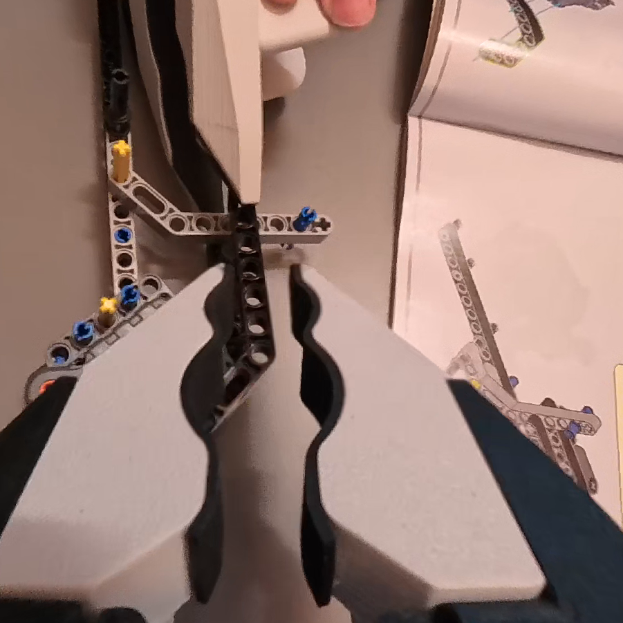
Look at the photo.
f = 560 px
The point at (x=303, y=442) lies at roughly 18.5 centimetres from the camera.
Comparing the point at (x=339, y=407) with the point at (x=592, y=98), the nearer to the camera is the point at (x=339, y=407).
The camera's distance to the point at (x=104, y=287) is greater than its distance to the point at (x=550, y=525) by 11.4 centimetres.
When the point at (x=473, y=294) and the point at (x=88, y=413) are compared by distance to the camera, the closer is the point at (x=88, y=413).
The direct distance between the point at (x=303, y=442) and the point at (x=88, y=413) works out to 11.0 centimetres.
